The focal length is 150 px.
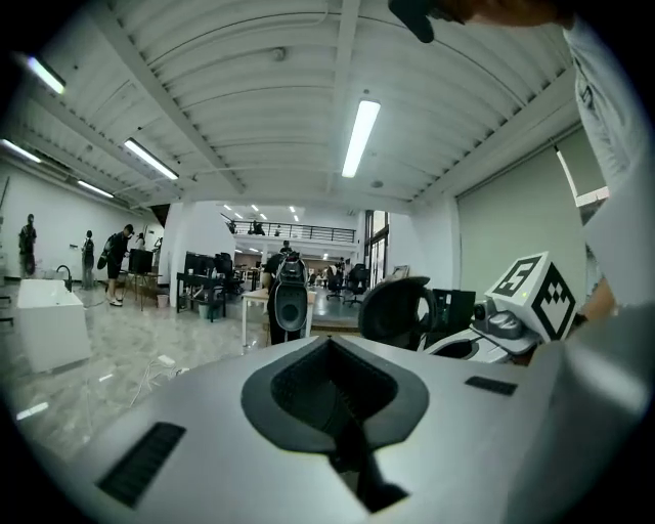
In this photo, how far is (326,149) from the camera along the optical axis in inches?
79.14

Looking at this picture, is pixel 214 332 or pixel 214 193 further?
pixel 214 193

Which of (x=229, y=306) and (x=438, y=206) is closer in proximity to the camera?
(x=438, y=206)

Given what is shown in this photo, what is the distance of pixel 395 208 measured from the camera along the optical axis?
321.9 centimetres

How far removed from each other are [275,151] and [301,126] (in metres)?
0.68

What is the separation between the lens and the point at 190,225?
3312 mm

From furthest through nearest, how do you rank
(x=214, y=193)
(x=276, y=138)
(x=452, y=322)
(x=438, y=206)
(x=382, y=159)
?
(x=214, y=193) > (x=438, y=206) > (x=382, y=159) > (x=276, y=138) > (x=452, y=322)

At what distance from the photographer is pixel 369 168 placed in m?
2.33

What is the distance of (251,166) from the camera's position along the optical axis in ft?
7.55

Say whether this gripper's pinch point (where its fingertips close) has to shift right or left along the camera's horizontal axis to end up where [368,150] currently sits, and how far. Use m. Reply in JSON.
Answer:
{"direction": "right", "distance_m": 0.594}

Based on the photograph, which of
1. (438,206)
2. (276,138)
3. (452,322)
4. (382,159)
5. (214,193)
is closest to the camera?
(452,322)

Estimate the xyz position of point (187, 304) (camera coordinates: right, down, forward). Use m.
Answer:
(-3.356, 1.058, 2.896)

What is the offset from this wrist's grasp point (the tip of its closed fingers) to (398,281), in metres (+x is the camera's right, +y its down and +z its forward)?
(0.180, 0.003, 0.277)

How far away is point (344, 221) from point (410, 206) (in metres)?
2.94

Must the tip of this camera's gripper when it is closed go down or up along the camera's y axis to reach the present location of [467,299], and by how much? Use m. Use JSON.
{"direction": "down", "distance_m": 0.404}

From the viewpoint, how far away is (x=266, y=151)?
2061 mm

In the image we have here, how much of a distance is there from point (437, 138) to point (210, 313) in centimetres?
478.8

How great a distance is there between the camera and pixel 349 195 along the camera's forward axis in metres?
3.17

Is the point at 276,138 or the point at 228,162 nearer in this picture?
the point at 276,138

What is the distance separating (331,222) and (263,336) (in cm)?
461.4

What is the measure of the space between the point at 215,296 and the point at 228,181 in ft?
8.12

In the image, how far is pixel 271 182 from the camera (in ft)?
9.80

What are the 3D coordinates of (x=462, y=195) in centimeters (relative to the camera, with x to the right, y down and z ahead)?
(226.7, -109.2, 201.3)

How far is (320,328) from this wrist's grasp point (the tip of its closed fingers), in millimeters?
2872

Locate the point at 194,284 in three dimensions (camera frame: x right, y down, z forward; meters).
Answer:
(-2.728, 0.484, 2.596)

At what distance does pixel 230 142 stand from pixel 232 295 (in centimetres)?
361.2

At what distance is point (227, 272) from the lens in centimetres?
345.0
